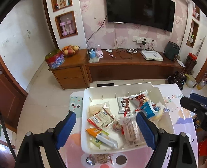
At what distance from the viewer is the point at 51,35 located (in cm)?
217.3

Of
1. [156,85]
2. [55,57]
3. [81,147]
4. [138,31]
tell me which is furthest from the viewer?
[138,31]

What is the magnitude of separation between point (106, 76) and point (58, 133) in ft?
4.17

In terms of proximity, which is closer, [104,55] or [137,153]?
[137,153]

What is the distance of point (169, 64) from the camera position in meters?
1.06

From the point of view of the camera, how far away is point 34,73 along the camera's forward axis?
1.67 meters

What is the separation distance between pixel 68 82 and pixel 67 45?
58.1cm

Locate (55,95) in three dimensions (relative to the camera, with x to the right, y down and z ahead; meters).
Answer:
(-0.797, 0.190, 1.273)

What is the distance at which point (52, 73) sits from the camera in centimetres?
169.4

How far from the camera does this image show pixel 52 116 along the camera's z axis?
103.7 cm

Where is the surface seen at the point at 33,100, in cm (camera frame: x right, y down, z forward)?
(-137.0, 29.6, 124.9)

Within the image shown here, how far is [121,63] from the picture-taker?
1.10 metres

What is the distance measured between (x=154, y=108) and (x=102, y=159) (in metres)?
0.26

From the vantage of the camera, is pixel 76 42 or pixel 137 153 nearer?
pixel 137 153

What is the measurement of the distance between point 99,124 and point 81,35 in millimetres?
1200

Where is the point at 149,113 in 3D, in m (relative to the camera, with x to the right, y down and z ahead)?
(0.156, 0.098, 0.251)

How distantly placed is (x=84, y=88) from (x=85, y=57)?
48.3 cm

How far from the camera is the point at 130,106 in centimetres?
36.6

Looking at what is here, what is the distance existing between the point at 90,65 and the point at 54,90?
80.3 cm

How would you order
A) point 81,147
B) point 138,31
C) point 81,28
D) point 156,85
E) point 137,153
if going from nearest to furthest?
point 137,153, point 81,147, point 156,85, point 81,28, point 138,31

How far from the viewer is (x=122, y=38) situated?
1.21 metres

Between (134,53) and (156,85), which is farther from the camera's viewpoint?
(134,53)

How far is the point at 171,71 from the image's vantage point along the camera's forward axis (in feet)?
3.76
